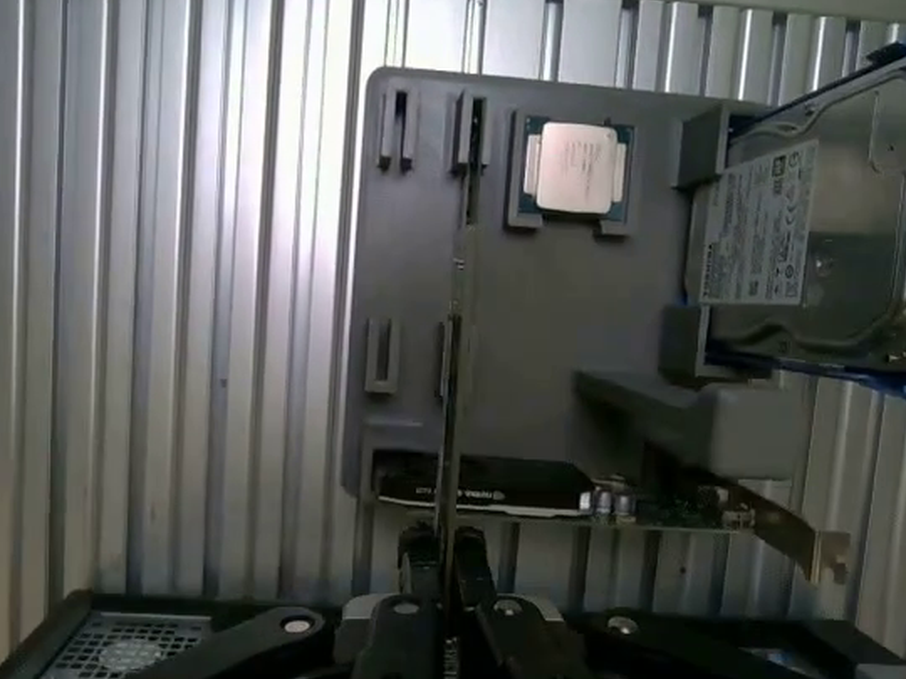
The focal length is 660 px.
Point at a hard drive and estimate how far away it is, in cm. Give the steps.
Pixel: (809, 243)
Edge pixels: (805, 96), (805, 369)
Apparent size = 369 − 96 = 273 px
Real size ≈ 10.6 cm
Distance from the camera = focal length × real size / apparent size = 660 × 10.6 / 273 = 25.6 cm
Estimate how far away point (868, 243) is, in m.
0.212
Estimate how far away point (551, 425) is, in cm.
34.2
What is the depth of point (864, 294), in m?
0.212
